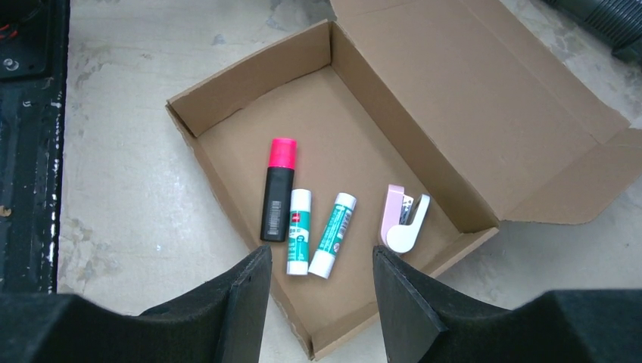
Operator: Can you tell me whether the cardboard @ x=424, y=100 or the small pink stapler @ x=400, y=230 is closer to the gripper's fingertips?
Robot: small pink stapler
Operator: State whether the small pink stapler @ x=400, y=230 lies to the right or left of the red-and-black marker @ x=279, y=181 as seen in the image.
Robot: right
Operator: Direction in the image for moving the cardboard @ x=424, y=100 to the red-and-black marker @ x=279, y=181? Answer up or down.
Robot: down
